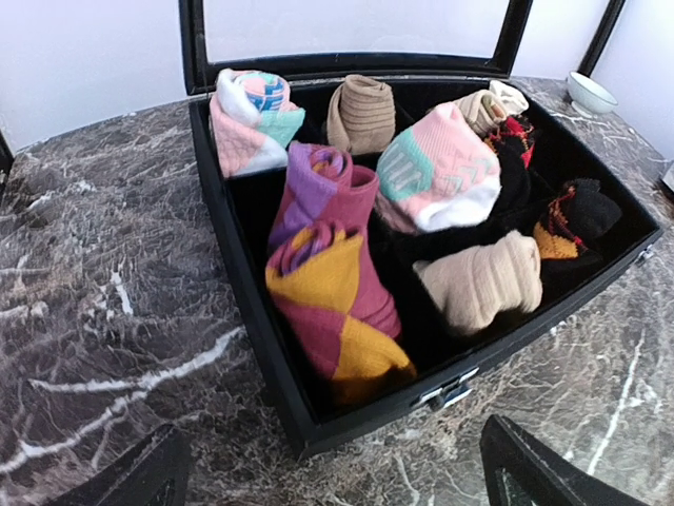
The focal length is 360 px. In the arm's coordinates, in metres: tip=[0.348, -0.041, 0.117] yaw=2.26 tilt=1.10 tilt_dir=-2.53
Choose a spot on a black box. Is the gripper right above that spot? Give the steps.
Black box: at (314, 419)
Where the gripper would land: (310, 472)
Offset right in the picture ≈ -0.004 m
Offset up in the picture ≈ 0.015 m
Picture right, in the arm's axes = (cos(yaw), sin(yaw)) = (cos(2.26), sin(2.26)) = (-0.636, 0.772)
Picture up, in the arm's axes = (-sin(yaw), cos(yaw)) = (-0.772, -0.636)
Move = offset right × picture right + offset up × picture up = -0.004 × (-0.636, 0.772) + 0.015 × (-0.772, -0.636) = (-0.009, -0.013) m
Goal = tip + move = (0.348, -0.041) + (-0.009, -0.013) = (0.339, -0.054) m
Distance to move = √((-0.009)² + (-0.013)²) = 0.016 m
Lined up (within 0.02 m)? 0.016 < 0.02, so yes
